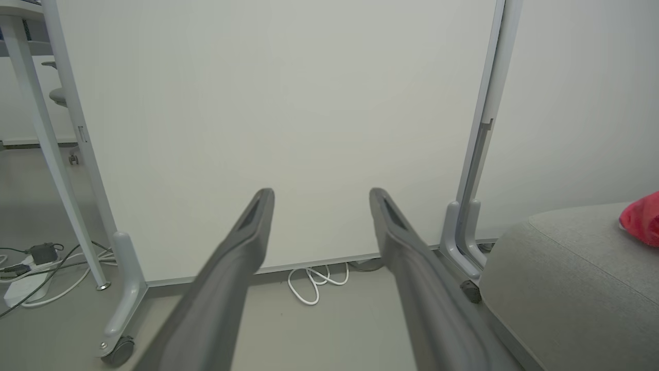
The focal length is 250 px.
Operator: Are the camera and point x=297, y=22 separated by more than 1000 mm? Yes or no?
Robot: no
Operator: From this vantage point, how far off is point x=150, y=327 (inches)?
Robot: Maybe 25.0 in.
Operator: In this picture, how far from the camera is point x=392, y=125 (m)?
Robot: It's about 0.666 m away.
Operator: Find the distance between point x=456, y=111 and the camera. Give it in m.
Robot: 0.689 m from the camera.
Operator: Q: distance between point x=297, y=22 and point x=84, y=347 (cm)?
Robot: About 92.4 cm apart.
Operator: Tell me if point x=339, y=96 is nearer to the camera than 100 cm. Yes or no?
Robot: yes
